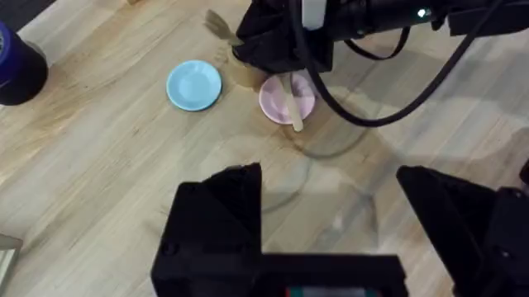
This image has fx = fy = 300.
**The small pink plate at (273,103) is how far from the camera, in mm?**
435mm

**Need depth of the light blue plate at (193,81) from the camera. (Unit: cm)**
44.4cm

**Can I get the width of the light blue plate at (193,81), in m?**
0.079m

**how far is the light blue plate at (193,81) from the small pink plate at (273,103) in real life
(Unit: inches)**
4.8in

